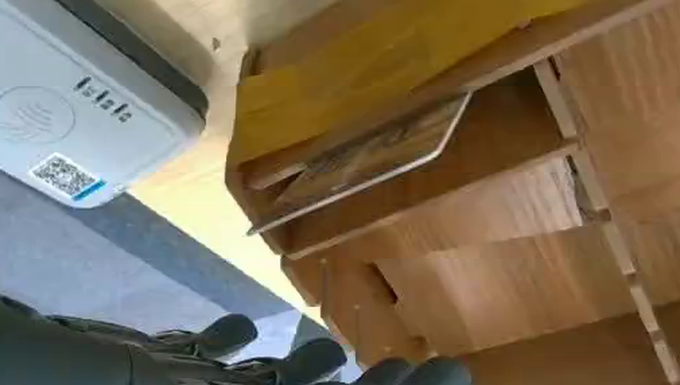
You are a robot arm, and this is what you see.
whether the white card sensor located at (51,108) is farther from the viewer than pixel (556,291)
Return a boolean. false
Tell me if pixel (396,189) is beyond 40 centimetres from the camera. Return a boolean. false
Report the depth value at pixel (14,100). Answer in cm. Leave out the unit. 20.4
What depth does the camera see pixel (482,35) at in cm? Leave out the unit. 16.0
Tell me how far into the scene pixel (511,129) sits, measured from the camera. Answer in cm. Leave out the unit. 17.2
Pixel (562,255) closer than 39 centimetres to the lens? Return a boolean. true
